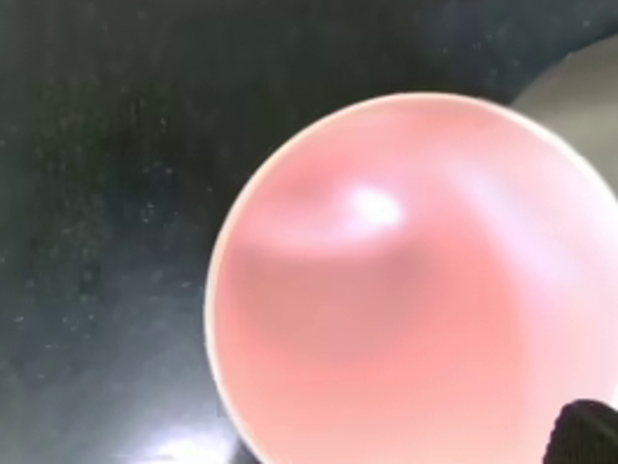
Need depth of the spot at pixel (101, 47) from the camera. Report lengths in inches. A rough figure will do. 8in
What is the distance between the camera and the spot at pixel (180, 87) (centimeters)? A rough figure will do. 21cm
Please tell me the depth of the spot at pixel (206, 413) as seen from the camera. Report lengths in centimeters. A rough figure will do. 22cm
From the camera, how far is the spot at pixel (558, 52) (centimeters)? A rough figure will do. 24cm
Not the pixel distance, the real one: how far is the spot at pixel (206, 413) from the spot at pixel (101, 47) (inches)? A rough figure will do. 4in
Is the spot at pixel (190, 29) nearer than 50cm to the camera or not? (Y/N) Y
